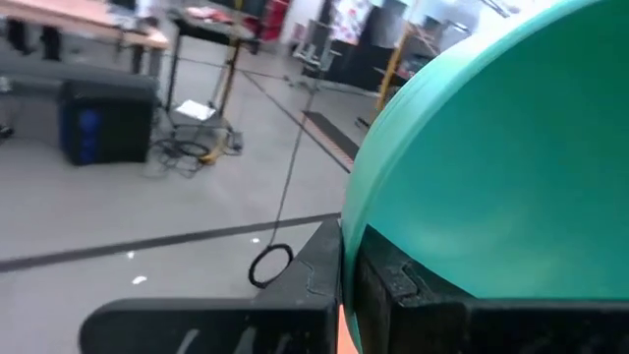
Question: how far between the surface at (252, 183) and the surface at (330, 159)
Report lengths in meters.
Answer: Roughly 1.17 meters

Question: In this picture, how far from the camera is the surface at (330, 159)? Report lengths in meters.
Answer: Roughly 3.52 meters

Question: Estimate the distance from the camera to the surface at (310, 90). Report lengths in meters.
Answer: Roughly 5.50 meters

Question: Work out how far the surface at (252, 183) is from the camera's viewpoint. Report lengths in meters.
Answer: Roughly 2.60 meters

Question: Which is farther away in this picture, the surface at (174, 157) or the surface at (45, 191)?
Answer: The surface at (174, 157)

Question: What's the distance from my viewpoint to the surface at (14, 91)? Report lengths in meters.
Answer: Roughly 1.98 meters

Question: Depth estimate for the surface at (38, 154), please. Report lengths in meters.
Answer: Roughly 2.00 meters

